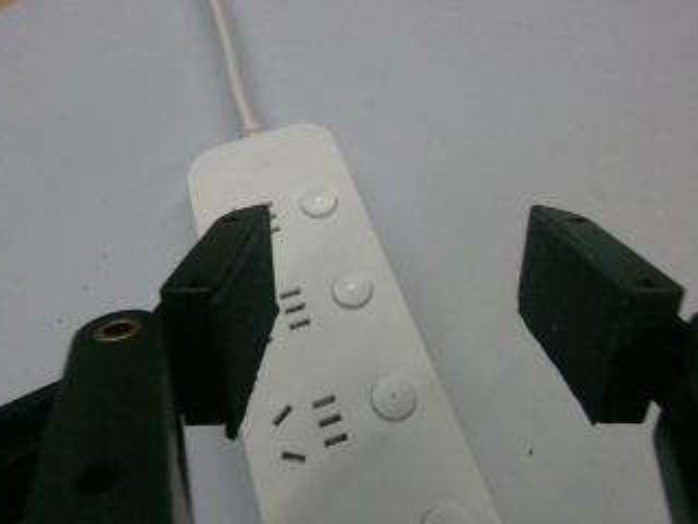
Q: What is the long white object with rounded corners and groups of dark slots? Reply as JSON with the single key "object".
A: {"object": "power strip"}
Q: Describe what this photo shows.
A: A white power strip lies on a pale, plain surface, with its cord running off toward the top of the photo. It has slotted outlets and a row of round buttons. The dark jaws of a gripper come in from the left and right sides.
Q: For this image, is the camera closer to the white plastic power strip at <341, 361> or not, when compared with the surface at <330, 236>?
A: Yes
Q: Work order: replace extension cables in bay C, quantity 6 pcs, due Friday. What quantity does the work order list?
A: 6 pcs
